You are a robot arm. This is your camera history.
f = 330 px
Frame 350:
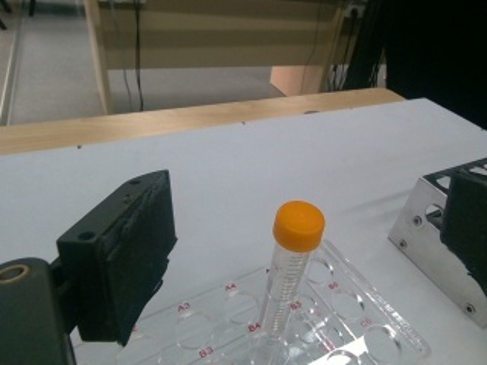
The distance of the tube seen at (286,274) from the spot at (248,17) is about 1570 millimeters.
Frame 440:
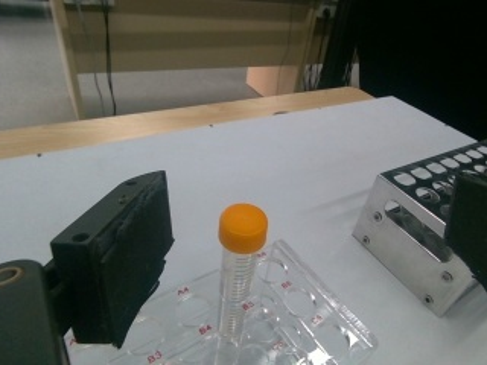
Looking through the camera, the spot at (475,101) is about 1020 millimeters away.
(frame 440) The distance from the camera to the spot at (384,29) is 1327 millimeters.
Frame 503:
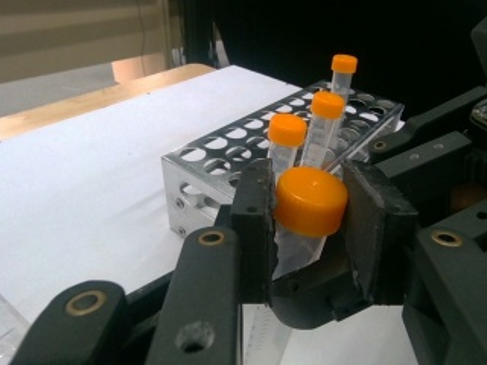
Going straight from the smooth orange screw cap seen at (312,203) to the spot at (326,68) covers 1170 millimeters.
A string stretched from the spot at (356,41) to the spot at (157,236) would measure 994 millimeters.
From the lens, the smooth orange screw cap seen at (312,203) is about 93 millimeters away.
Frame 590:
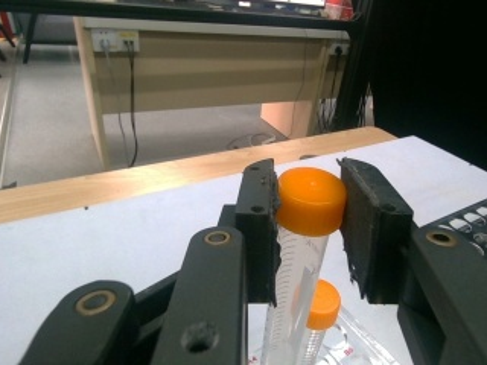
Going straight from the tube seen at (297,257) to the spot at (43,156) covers 2021 millimeters.
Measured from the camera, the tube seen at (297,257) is 102 millimeters away.
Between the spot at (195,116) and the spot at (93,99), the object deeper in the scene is the spot at (195,116).
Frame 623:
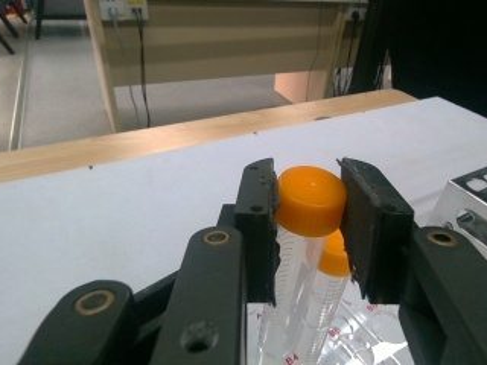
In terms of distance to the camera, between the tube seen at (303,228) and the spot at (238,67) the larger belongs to the spot at (238,67).
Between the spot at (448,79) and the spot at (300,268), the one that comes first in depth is the spot at (300,268).
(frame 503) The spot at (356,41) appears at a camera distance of 1023 millimeters.
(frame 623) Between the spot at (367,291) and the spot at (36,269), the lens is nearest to the spot at (367,291).
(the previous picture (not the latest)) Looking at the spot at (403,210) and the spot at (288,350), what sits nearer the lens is the spot at (403,210).
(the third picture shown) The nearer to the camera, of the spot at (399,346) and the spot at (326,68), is the spot at (399,346).
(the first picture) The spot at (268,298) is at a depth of 158 millimeters.
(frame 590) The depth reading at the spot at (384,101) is 1468 millimeters.
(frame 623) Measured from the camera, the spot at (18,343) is 209 millimeters away.
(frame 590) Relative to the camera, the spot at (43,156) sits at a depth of 1815 millimeters.
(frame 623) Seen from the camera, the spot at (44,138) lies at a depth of 1739 millimeters.
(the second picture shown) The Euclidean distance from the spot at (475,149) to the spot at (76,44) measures 1451 millimeters.
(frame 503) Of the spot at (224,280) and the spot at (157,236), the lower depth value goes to the spot at (224,280).
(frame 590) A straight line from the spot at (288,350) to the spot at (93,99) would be 1533 millimeters long.
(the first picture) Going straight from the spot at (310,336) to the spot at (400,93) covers 1492 millimeters.
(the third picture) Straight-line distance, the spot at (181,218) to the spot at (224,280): 210 millimeters.
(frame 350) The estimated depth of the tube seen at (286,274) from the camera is 149 millimeters.
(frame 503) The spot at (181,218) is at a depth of 265 millimeters.
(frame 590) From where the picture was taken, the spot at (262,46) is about 1585 millimeters away.
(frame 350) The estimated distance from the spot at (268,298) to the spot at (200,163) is 229 millimeters.
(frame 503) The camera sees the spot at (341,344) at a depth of 210 millimeters.
